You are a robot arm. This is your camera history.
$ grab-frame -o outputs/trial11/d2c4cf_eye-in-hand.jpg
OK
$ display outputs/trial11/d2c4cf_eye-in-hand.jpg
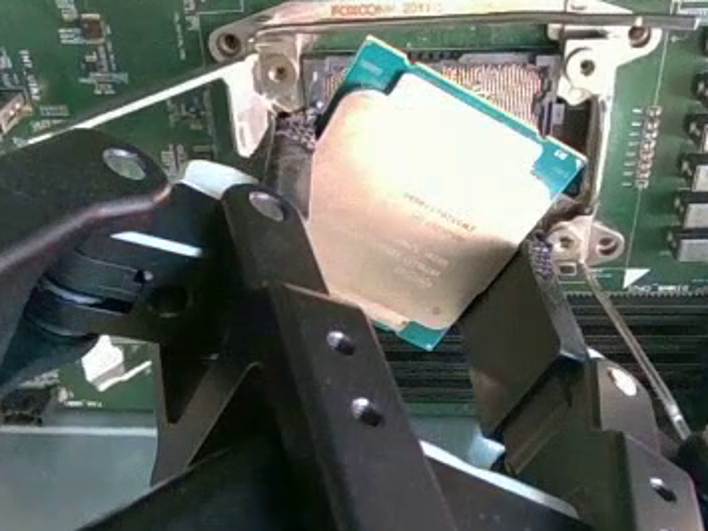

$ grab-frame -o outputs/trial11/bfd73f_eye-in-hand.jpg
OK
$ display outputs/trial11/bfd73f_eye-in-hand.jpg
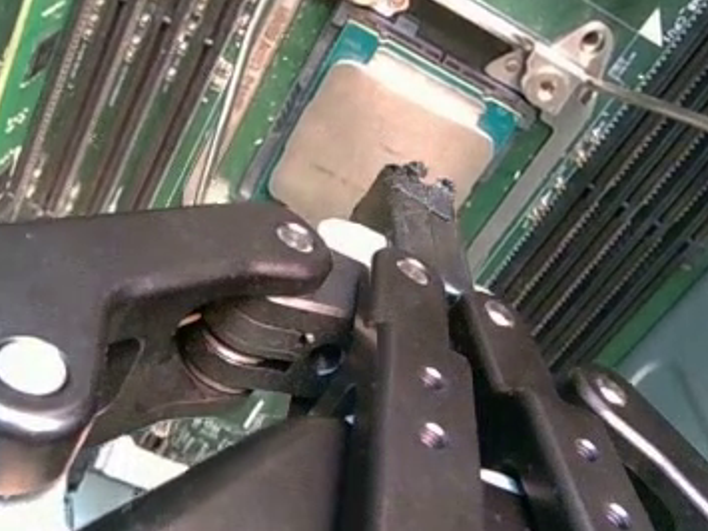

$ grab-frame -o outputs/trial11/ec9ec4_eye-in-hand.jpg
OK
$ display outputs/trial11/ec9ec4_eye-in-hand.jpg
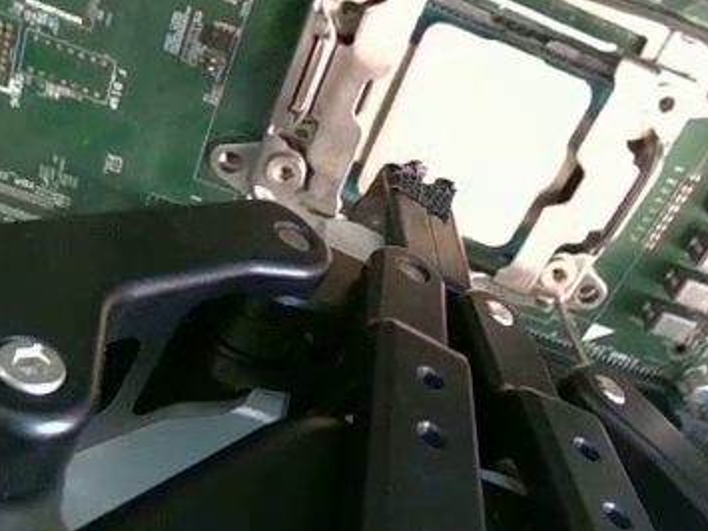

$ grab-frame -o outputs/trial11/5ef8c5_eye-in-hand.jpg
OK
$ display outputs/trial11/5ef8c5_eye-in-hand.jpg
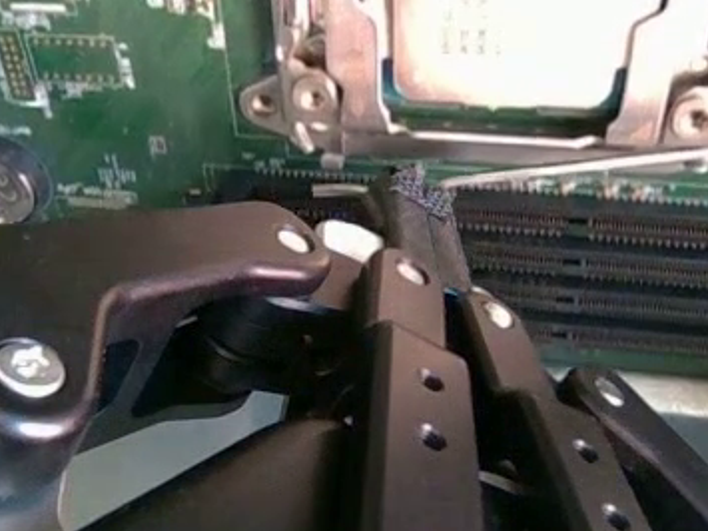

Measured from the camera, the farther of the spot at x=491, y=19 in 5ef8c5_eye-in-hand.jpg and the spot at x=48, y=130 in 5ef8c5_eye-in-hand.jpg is the spot at x=48, y=130 in 5ef8c5_eye-in-hand.jpg.
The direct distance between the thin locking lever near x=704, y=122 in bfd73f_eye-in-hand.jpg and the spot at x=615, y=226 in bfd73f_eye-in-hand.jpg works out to 0.061 meters.
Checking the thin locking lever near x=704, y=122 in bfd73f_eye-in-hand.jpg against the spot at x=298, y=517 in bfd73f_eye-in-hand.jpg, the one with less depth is the spot at x=298, y=517 in bfd73f_eye-in-hand.jpg.
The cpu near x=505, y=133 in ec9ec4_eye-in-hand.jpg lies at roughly 0.168 meters from the camera.
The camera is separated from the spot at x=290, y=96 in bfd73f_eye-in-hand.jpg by 0.183 meters.
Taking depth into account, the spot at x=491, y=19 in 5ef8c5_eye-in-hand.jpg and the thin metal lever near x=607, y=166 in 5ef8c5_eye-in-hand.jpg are 0.039 meters apart.
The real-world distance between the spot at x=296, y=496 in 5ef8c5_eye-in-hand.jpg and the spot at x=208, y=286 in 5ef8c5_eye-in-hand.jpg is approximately 0.032 meters.
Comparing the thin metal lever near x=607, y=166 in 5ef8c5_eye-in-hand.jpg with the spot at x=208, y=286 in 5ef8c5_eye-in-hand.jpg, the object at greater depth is the thin metal lever near x=607, y=166 in 5ef8c5_eye-in-hand.jpg.
